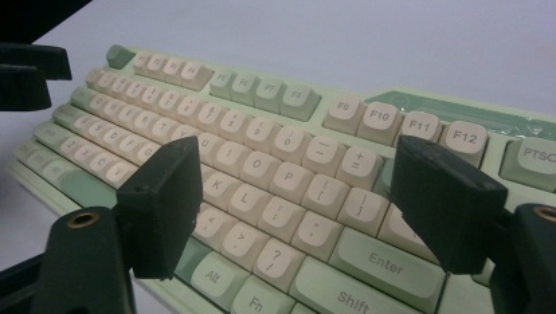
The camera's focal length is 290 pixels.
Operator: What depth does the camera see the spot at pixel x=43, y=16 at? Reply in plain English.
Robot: 44.5 cm.
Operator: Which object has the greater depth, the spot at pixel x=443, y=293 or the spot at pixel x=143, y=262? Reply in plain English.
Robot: That's the spot at pixel x=443, y=293.
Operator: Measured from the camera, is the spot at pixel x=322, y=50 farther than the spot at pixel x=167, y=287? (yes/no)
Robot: Yes.
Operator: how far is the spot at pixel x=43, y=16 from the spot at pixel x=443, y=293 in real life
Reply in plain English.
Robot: Roughly 60.3 cm in a straight line.
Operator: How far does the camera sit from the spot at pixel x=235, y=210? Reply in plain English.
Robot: Maybe 14.1 cm.
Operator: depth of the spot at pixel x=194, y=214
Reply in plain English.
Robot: About 9.5 cm.
